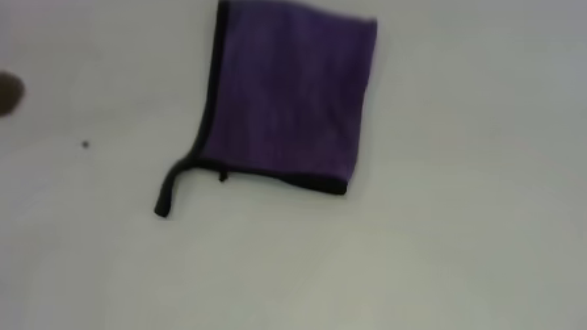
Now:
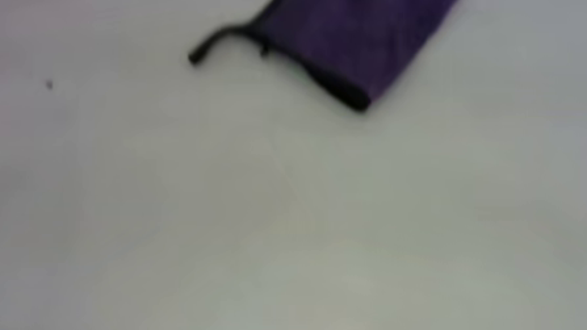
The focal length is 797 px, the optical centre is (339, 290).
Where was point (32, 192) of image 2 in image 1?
[66, 257]
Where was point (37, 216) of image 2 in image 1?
[71, 281]
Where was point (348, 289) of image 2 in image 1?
out of view
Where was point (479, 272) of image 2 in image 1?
out of view
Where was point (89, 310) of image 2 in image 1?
out of view
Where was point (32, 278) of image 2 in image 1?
out of view
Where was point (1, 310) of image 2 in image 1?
out of view
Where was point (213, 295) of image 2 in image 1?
out of view
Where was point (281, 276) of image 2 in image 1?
out of view
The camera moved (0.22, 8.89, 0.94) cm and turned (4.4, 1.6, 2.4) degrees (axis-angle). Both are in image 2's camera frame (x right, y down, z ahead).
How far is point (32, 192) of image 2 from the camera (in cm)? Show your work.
In image 1: (66, 257)
Lens distortion: small
Without the rotation = (66, 257) rotated by (-4.4, -1.6, -2.4) degrees = (41, 330)
Disparity in y = 330 - 192 = 138 px
Pixels from centre = 330 - 290 = 40 px
Depth = (focal length * move down - pixels from centre * move ahead) / disparity = (797 * 8.89 - 40 * 0.94) / 138 = (7085.33 - 37.6) / 138 = 7047.73 / 138 = 51.1 cm
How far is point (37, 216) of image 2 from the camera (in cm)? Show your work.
In image 1: (71, 281)
Lens distortion: small
Without the rotation = (71, 281) rotated by (-4.4, -1.6, -2.4) degrees = (46, 354)
Disparity in y = 354 - 216 = 138 px
Pixels from centre = 354 - 290 = 64 px
Depth = (focal length * move down - pixels from centre * move ahead) / disparity = (797 * 8.89 - 64 * 0.94) / 138 = (7085.33 - 60.16) / 138 = 7025.17 / 138 = 50.9 cm
